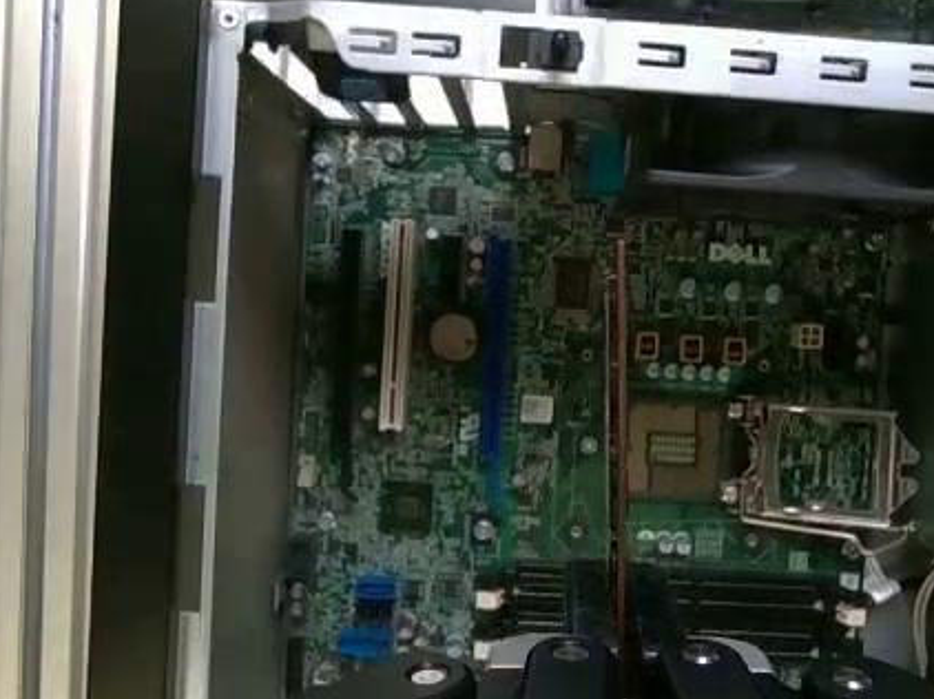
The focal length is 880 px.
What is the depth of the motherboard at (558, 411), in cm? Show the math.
True size ≈ 23.9 cm
Endpoints: (294, 400), (863, 425)
Apparent size = √((863 − 294)² + (425 − 400)²) = 570 px
Depth = focal length × true size / apparent size = 880 × 23.9 / 570 = 36.9 cm
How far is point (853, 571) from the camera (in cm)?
37.3
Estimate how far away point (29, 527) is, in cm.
37.7
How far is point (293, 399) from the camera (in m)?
0.367
